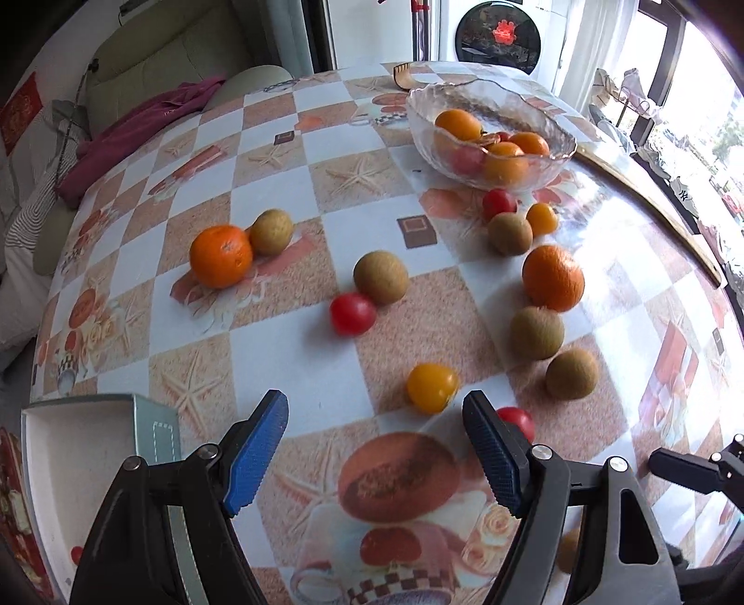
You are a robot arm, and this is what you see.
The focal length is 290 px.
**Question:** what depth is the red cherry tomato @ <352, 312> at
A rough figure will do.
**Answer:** 13 cm

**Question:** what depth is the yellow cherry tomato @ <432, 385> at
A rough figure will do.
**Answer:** 11 cm

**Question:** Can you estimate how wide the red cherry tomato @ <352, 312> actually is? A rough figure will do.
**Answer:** 2 cm

